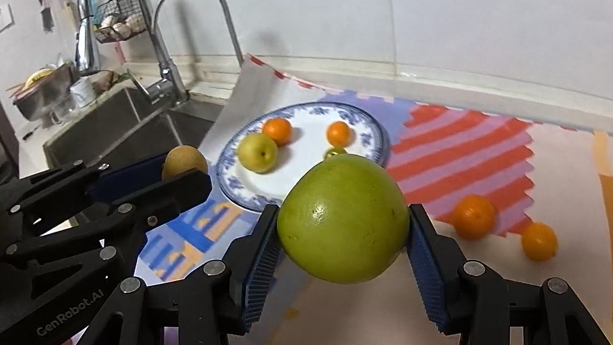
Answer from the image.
- If the image were flipped left-to-right, on which side of the smaller orange near (472, 215) would the green apple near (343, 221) be, left or right?
= right
- Trading the positions of the smaller orange near (472, 215) and the green apple, which of them, the smaller orange near (472, 215) or the green apple, moves to the left?
= the smaller orange
- Which of the green apple or the smaller orange near (472, 215) could the wrist camera touch with a longer straight move?
= the smaller orange
